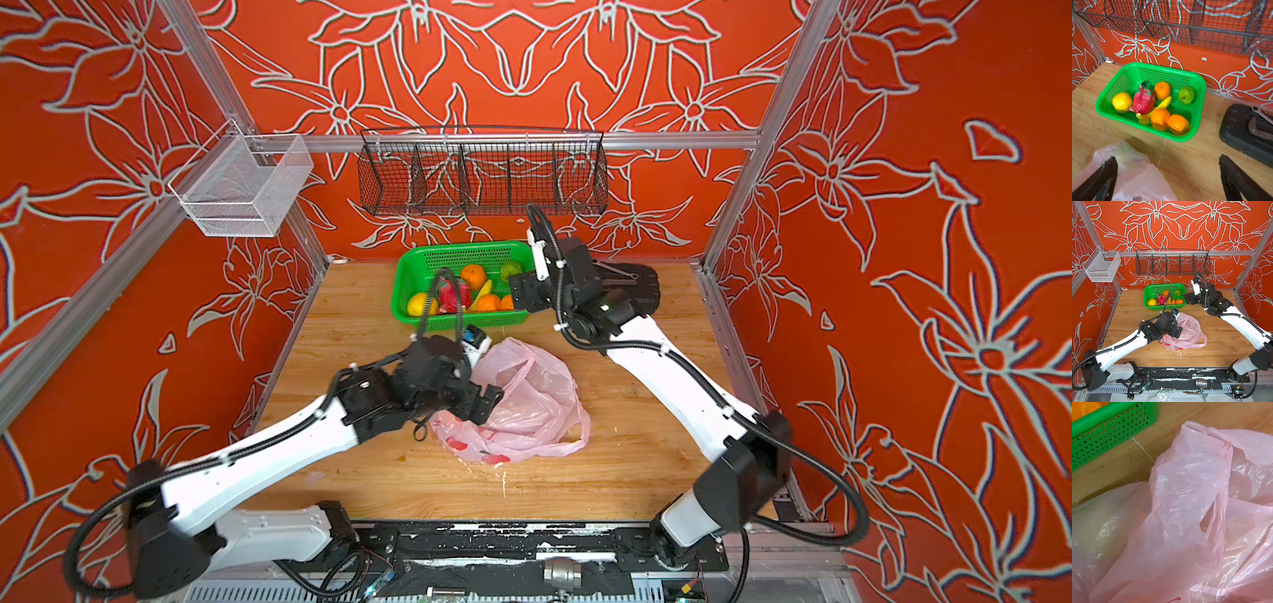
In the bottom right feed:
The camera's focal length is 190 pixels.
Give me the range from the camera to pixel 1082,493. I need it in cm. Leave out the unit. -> 34.9
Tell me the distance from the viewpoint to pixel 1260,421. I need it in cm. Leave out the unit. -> 33.8
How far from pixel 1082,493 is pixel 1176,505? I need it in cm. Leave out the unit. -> 23.1
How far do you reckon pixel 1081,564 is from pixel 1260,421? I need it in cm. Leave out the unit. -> 35.0
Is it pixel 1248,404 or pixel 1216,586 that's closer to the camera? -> pixel 1216,586
